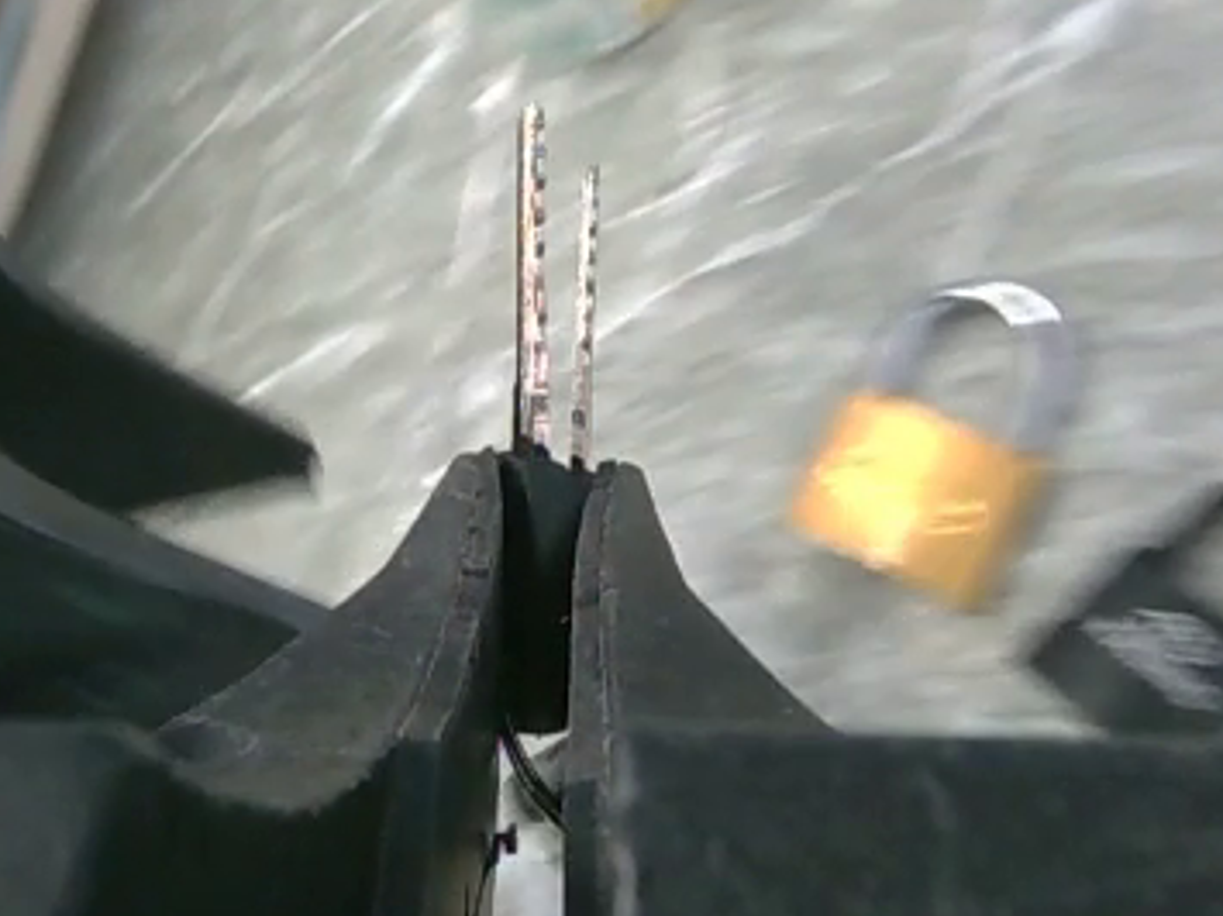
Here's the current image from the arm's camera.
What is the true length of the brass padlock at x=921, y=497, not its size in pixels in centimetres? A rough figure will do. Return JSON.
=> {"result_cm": 11}
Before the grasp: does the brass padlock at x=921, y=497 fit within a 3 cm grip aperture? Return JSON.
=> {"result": false}
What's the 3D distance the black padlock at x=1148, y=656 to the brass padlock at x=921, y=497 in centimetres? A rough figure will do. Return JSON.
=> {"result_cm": 8}
